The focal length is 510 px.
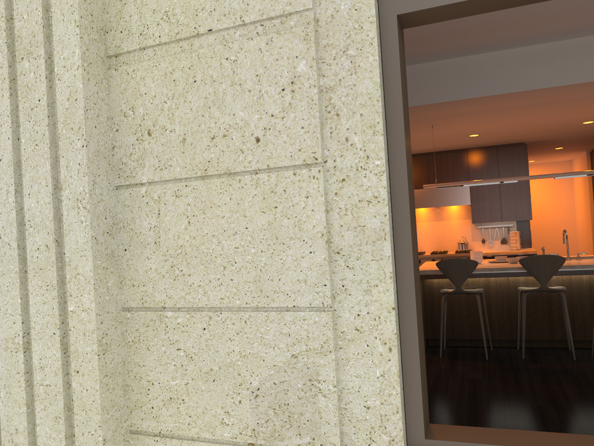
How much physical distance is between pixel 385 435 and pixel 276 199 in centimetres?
95

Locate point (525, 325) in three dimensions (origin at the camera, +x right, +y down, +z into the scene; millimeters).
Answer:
(2307, 1035, 5199)

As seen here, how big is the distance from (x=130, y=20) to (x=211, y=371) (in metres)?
1.53

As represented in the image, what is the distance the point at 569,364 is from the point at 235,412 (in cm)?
404

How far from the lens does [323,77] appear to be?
6.32ft

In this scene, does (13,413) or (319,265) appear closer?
(319,265)

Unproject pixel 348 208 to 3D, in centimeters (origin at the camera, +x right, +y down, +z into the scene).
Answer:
(19, -5, 189)

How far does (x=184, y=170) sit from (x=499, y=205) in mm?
7034

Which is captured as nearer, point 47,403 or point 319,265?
point 319,265

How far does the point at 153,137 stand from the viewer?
219 cm

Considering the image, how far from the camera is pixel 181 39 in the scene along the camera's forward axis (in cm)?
214

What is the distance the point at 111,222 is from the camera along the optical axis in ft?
7.33

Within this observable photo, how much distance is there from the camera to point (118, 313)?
2238mm

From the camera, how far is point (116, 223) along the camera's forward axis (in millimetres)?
2267

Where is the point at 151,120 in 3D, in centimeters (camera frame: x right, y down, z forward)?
(-62, -44, 219)

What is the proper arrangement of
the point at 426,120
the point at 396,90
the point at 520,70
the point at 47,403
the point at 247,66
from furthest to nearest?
the point at 426,120 → the point at 520,70 → the point at 47,403 → the point at 247,66 → the point at 396,90

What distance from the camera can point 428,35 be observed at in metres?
4.33

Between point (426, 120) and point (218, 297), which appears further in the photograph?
point (426, 120)

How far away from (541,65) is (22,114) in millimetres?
4348

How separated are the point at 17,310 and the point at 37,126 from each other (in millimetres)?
820

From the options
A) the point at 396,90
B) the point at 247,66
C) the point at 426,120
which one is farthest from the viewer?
the point at 426,120

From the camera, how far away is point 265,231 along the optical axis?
1.99 m

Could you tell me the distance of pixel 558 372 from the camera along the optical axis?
4660 millimetres
